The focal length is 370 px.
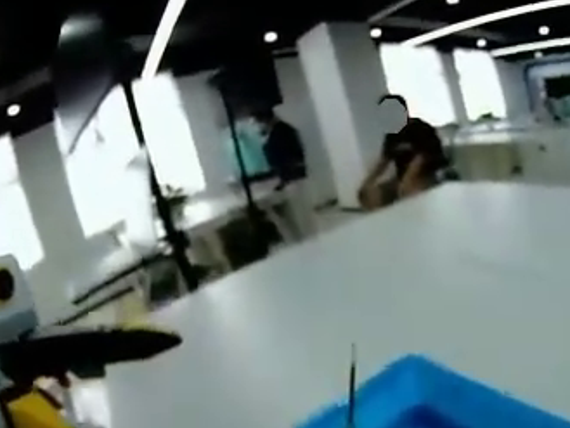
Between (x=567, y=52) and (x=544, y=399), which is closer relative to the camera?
(x=544, y=399)

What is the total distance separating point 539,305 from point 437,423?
8.90 inches

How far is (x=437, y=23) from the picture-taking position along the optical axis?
176.63 inches

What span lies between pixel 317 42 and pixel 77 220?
3461 mm

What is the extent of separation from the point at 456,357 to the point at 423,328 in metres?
0.075

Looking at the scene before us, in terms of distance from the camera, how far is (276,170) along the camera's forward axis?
2144mm

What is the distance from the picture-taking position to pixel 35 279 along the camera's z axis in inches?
141.89

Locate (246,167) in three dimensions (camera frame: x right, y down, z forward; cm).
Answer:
(-22.4, -27.4, 212.0)

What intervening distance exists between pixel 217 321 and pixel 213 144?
13.396 ft

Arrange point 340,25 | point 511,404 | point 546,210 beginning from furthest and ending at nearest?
1. point 340,25
2. point 546,210
3. point 511,404

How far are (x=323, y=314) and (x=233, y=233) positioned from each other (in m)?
2.375

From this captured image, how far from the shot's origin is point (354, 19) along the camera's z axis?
4031 mm

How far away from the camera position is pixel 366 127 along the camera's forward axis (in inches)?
163.06

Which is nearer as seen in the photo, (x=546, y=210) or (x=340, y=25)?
(x=546, y=210)

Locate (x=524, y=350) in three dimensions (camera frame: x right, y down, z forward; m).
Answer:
(0.237, 0.129, 0.290)

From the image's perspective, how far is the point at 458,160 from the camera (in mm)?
3359

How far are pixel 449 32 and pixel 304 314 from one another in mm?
5563

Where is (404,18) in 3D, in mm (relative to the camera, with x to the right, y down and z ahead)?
(1464, -2745, 4307)

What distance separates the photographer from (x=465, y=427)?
219 millimetres

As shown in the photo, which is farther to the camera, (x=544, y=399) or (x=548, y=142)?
(x=548, y=142)

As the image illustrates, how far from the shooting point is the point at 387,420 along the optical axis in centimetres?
25.8

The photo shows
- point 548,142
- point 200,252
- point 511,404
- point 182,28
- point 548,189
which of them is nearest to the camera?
point 511,404

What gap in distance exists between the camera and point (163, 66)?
13.598ft
